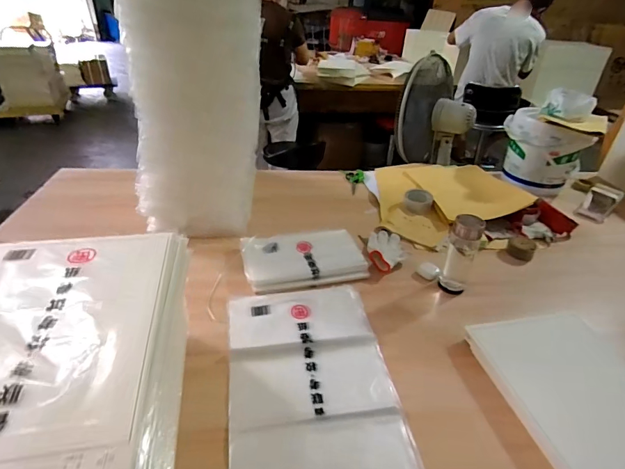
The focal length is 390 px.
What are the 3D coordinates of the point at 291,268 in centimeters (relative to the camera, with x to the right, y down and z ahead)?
(-5.1, 8.1, 94.0)

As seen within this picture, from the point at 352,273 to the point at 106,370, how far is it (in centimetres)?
61.9

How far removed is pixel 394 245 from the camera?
1.071 m

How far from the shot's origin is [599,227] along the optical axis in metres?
1.208

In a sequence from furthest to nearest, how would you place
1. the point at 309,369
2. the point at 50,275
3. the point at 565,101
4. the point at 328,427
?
the point at 565,101, the point at 309,369, the point at 328,427, the point at 50,275

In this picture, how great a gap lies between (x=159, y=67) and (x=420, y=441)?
2.880 ft

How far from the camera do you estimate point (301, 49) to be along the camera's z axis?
2.184 m

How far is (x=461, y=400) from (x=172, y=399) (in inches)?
18.87

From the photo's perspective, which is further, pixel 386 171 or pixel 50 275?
pixel 386 171

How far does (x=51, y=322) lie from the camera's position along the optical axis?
46.5cm

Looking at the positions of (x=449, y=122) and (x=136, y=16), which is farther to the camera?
(x=449, y=122)

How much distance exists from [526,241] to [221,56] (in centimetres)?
88.0

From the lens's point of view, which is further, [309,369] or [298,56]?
[298,56]

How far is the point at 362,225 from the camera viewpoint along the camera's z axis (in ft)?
3.813

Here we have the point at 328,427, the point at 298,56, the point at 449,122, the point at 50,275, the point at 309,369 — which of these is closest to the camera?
the point at 50,275

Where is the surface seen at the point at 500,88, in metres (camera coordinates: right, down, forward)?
(1.087, -0.845, 2.270)

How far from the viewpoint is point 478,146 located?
103.36 inches

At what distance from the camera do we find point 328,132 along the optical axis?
284.1cm

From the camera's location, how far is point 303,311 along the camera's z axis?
2.813 ft

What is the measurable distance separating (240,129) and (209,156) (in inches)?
3.95

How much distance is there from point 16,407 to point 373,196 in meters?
1.090

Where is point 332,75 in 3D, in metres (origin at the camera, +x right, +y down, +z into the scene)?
(0.129, -1.036, 2.552)

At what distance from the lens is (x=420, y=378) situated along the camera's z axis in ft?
2.453
